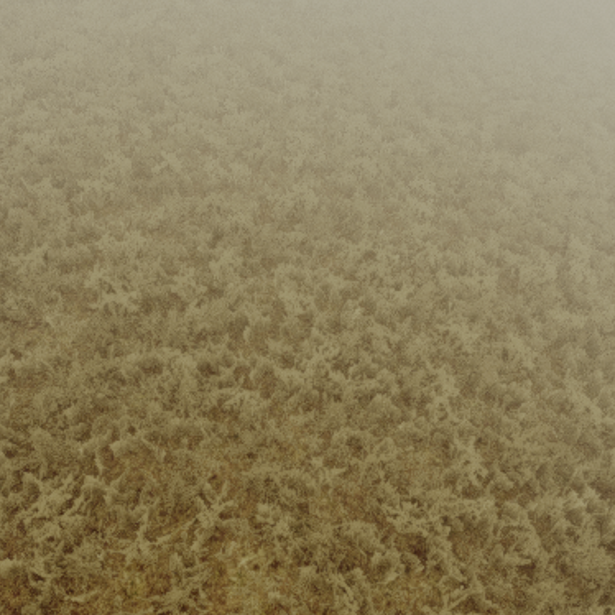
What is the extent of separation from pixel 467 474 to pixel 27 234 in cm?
701

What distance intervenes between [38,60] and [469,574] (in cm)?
1172

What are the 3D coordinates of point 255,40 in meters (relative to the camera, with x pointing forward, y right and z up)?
(12.70, -1.33, 6.89)

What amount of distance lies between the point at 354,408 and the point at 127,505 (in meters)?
2.92

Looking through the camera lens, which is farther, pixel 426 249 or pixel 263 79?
pixel 263 79

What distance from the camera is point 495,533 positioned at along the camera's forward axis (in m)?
6.75

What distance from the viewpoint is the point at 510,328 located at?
8673 millimetres

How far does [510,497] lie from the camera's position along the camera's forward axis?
703 centimetres

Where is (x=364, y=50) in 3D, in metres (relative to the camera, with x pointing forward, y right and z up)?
(14.28, 1.66, 7.53)

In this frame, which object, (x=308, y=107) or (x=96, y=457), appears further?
(x=308, y=107)

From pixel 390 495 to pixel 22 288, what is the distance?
18.1 feet

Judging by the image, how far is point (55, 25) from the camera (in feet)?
40.5

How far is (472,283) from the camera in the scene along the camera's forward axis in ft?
27.8

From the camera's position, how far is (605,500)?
7.17m

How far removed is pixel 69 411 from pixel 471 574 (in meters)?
4.93

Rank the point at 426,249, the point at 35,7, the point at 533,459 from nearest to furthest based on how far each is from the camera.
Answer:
1. the point at 533,459
2. the point at 426,249
3. the point at 35,7

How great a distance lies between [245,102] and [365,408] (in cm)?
721

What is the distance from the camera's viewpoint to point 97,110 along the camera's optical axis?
1020 cm

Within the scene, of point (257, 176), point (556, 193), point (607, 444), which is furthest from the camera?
point (556, 193)

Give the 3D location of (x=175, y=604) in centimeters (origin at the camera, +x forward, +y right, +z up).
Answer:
(568, -123, -276)

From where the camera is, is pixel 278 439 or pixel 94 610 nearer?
pixel 94 610

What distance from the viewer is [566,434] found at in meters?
7.68

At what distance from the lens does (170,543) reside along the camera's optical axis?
6.27 meters
